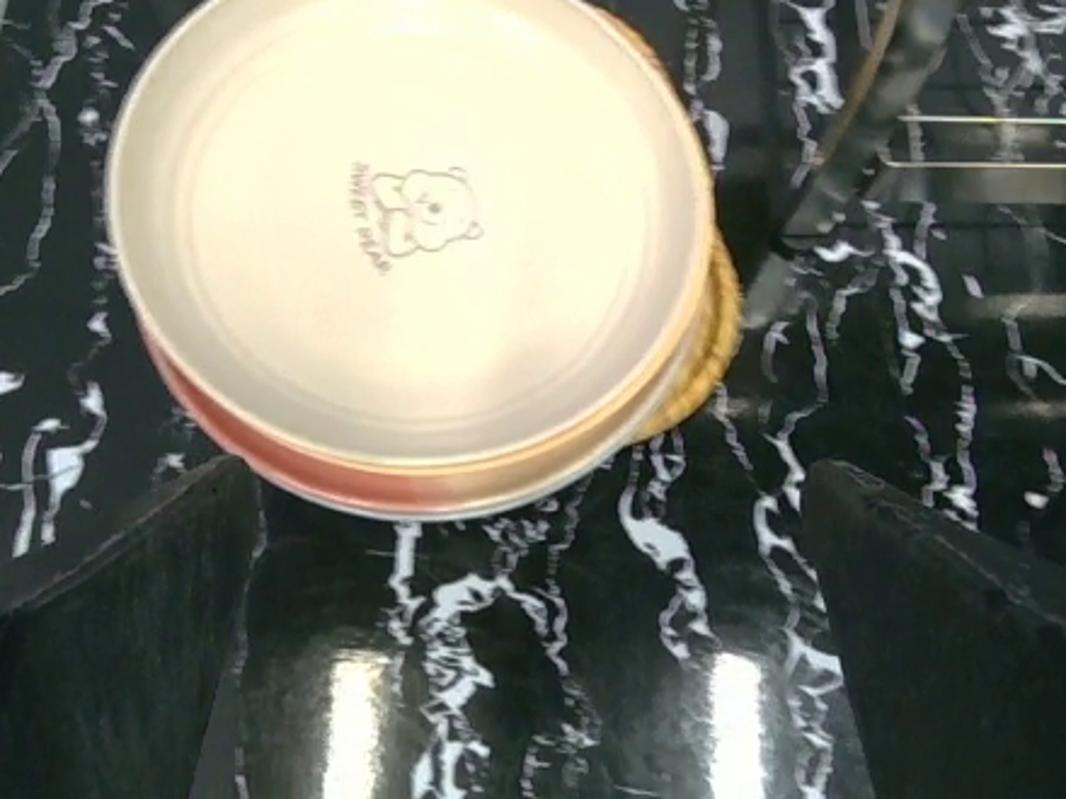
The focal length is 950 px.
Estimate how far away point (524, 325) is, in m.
0.32
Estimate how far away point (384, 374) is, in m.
0.31
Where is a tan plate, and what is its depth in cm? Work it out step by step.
Pixel: (413, 197)
Edge pixels: (115, 242), (706, 165)
Size in the image = sqrt((706 - 115)**2 + (242 - 165)**2) = 596 px
True size ~ 19.8 cm
Distance = focal length * true size / size in the image = 950 * 19.8 / 596 = 31.6 cm
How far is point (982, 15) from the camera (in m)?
0.46
